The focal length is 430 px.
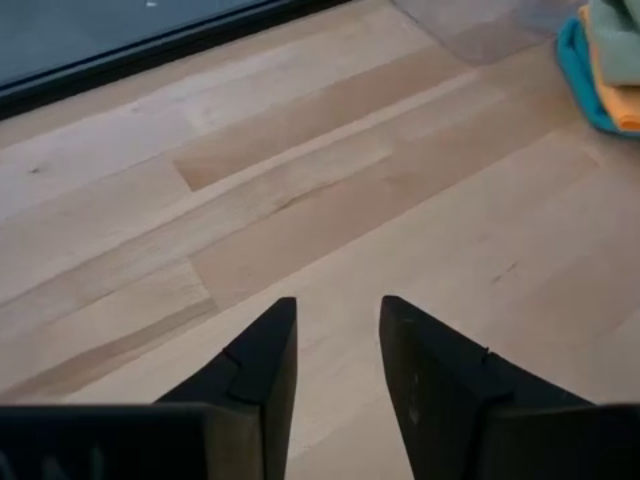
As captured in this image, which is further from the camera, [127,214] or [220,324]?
[127,214]

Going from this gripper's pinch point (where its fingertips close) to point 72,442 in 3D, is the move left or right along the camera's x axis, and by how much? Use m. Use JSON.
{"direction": "left", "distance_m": 0.023}

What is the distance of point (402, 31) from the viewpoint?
0.436 m

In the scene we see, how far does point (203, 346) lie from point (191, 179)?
0.424 ft

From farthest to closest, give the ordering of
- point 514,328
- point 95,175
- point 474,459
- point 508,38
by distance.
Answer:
point 508,38 → point 95,175 → point 514,328 → point 474,459

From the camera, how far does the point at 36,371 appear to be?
23.7 centimetres

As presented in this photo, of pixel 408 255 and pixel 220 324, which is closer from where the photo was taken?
pixel 220 324

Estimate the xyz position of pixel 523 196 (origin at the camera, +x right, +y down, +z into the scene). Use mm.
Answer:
(153, -33, 335)

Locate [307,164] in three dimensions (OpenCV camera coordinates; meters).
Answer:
(-0.010, -0.058, 0.335)

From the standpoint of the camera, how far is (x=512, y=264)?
0.303m

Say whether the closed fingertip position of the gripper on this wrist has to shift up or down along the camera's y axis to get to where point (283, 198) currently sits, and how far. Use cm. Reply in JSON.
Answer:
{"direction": "up", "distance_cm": 5.1}

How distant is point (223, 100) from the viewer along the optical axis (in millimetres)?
365

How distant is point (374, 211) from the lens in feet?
1.040

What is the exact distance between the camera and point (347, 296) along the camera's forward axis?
0.280m

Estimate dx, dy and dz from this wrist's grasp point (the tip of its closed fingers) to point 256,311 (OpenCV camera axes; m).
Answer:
(-0.043, 0.025, 0.159)

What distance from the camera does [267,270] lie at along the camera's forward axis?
28.5 centimetres

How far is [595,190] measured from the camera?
0.345 metres

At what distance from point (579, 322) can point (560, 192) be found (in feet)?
0.350

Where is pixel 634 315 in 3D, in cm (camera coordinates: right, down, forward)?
(20.3, 4.9, 29.1)

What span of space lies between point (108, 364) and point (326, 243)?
156 mm

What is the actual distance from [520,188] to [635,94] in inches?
5.06

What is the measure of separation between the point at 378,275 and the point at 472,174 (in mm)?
122

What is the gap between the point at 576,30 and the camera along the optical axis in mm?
419

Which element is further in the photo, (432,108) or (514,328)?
(432,108)

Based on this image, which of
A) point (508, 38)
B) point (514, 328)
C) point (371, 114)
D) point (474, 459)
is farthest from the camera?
point (508, 38)

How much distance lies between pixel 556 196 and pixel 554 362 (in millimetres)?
133

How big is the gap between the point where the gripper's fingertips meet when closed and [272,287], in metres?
0.173
